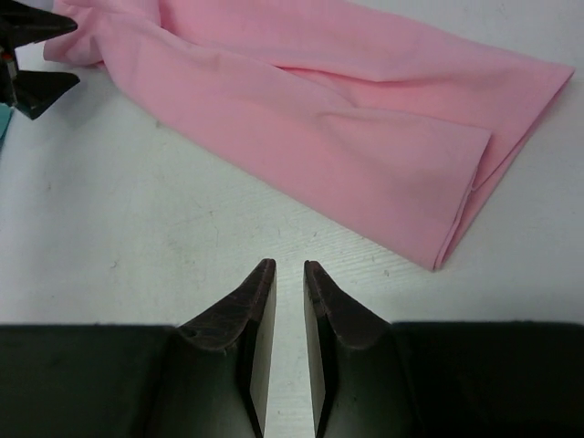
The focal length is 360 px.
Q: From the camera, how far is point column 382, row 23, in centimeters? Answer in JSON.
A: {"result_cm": 33.1}
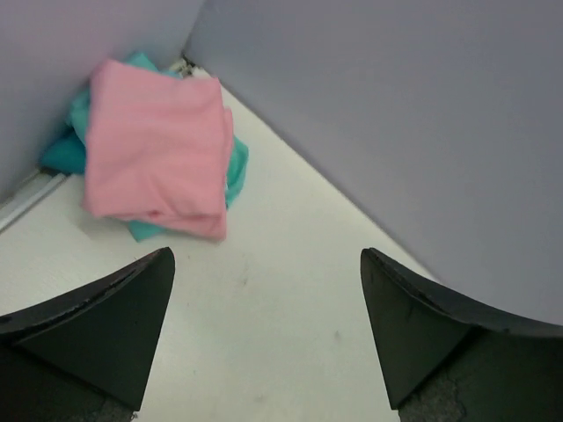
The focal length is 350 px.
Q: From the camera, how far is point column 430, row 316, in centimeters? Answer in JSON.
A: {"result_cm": 8.0}
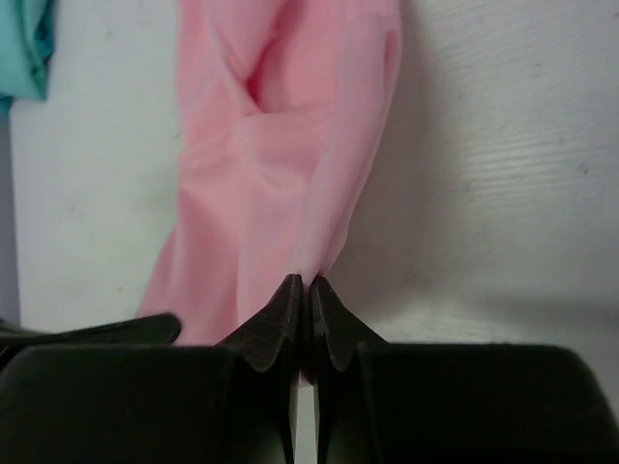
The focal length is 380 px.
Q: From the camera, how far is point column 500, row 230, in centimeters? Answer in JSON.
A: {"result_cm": 19.6}
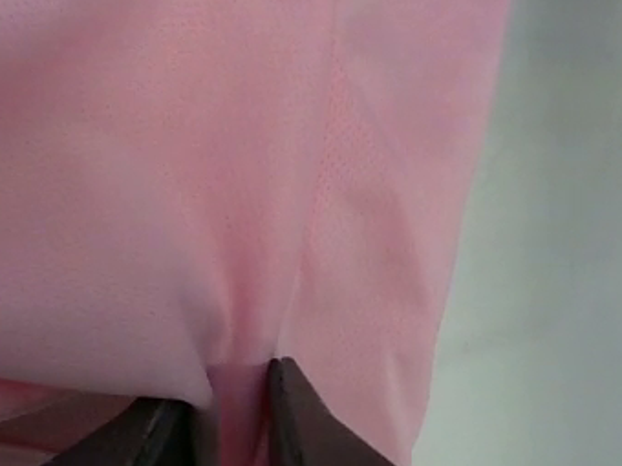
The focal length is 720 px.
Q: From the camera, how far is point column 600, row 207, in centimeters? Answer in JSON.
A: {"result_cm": 34.6}
